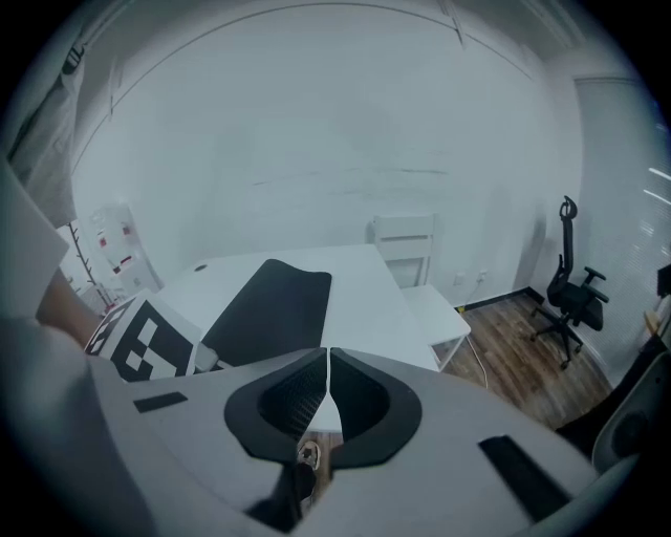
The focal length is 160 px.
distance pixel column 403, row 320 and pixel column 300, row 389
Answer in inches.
approximately 10.0 in
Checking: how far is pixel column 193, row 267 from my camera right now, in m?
approximately 0.609 m
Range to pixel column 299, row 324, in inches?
approximately 11.5 in
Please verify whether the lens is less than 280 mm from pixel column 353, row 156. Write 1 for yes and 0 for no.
0
